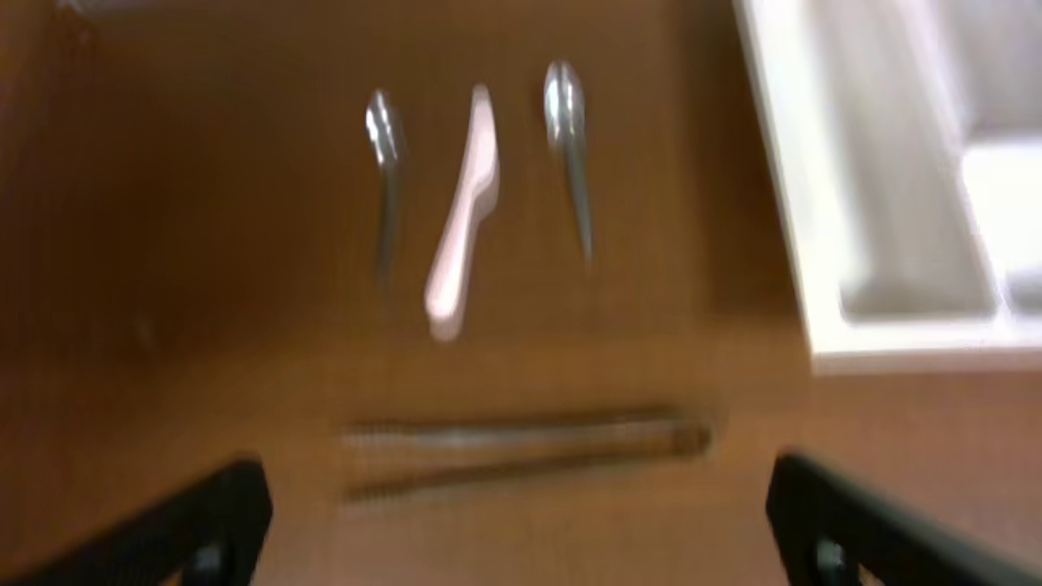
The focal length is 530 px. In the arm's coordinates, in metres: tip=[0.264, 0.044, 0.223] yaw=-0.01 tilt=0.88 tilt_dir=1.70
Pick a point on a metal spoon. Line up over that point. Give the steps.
Metal spoon: at (381, 116)
Going straight down, the gripper lands at: (585, 512)
Gap right in the picture ≈ -0.156 m
Gap up in the picture ≈ 0.305 m
Picture right, in the arm's axes = (cos(yaw), sin(yaw)) = (cos(-0.01), sin(-0.01)) = (1.000, -0.010)
Picture up, in the arm's axes = (-sin(yaw), cos(yaw)) = (0.010, 1.000)
Move = gap right × picture right + gap up × picture up = -0.156 × (1.000, -0.010) + 0.305 × (0.010, 1.000) = (-0.153, 0.307) m
Goal = tip + move = (0.264, 0.044) + (-0.153, 0.307) = (0.111, 0.351) m
Length of the move = √((-0.153)² + 0.307²) = 0.343 m
Lined up before moving (within 0.02 m)? 0.343 ≥ 0.02, so no
